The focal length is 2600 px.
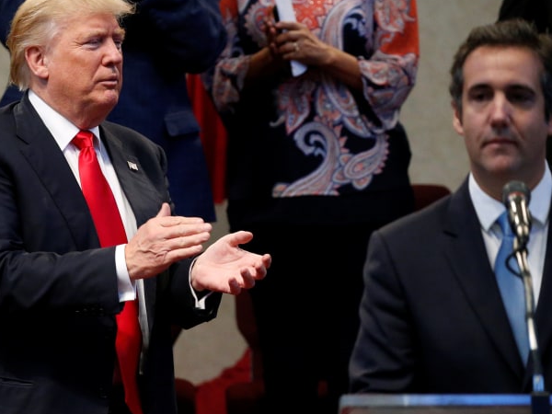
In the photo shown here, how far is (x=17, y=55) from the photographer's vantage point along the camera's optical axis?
19.2 feet

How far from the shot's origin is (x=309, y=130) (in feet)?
24.9

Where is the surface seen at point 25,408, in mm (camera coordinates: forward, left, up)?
(5286, 510, -411)

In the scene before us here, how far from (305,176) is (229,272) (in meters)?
2.28

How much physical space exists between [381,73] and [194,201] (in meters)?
0.82

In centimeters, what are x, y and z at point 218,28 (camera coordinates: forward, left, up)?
(715, 16, 49)

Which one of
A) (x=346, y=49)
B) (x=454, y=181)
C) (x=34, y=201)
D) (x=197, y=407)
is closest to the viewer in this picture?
(x=34, y=201)

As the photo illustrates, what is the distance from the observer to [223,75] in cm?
773

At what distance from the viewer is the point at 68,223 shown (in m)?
5.51

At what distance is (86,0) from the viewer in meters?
5.81

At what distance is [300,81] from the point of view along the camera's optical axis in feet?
25.2

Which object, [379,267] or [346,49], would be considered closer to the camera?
[379,267]

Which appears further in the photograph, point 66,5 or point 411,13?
point 411,13

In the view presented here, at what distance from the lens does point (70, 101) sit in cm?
575

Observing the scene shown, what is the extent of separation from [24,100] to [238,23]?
2.07 metres

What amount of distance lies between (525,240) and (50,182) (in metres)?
1.31

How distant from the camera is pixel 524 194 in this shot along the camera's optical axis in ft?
15.9

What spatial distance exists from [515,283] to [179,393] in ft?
9.94

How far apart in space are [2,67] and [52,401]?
5210mm

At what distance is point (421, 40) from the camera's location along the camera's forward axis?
36.3 ft

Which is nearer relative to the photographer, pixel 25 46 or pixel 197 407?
pixel 25 46

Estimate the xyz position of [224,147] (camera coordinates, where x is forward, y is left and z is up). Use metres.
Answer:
(9.74, 0.19, 0.22)

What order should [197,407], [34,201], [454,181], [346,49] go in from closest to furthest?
[34,201], [346,49], [197,407], [454,181]
